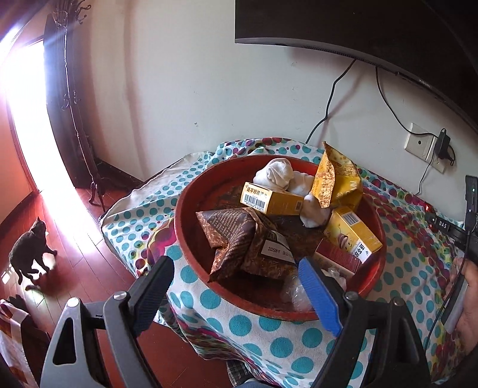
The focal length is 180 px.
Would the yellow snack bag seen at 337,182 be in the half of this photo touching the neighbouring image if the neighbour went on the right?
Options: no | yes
yes
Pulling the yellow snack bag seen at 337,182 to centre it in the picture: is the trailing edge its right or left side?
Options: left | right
right
